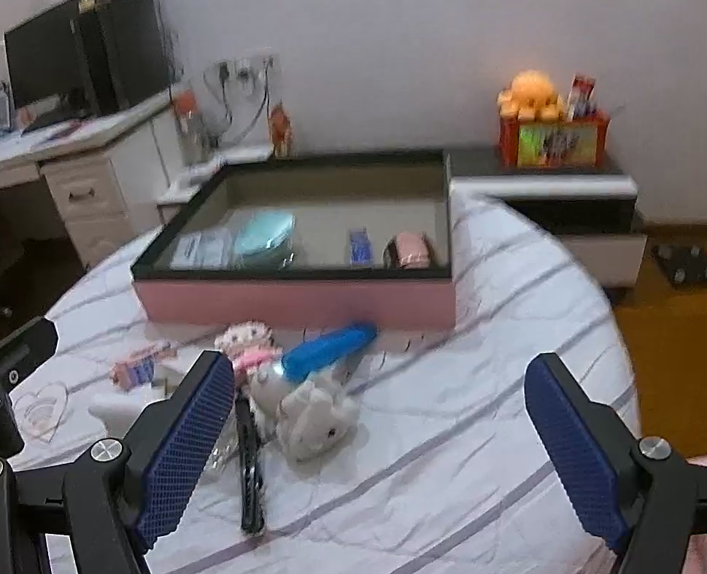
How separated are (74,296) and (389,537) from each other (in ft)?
1.383

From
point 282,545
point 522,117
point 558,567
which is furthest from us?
point 522,117

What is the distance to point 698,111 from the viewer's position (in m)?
1.206

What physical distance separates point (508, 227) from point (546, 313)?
0.451 feet

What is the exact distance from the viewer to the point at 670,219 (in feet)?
4.878

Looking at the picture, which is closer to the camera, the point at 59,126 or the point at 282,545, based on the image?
the point at 282,545

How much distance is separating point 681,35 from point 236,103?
162.5 cm

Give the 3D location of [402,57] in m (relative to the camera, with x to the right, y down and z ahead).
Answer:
(0.153, -0.739, 1.313)

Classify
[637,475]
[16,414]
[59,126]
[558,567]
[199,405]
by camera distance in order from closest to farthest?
[637,475], [199,405], [558,567], [16,414], [59,126]

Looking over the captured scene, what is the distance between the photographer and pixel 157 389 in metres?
0.292

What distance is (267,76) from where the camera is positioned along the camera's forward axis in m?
1.410

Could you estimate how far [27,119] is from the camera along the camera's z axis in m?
1.575

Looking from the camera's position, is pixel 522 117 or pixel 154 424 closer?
pixel 154 424

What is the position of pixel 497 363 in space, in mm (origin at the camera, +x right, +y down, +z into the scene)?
(102, 56, 307)

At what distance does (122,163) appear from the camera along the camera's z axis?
115.8cm

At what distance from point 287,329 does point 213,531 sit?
0.599 feet

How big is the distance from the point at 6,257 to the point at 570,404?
2.806 meters

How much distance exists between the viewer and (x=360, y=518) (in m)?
0.230

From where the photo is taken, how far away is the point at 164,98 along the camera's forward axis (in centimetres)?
133.3

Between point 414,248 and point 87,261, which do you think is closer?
point 414,248

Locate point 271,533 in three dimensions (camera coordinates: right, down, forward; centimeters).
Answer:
(-4.8, 14.1, 22.7)

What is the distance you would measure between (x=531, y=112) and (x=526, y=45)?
0.928ft

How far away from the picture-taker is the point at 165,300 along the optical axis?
37.9 cm
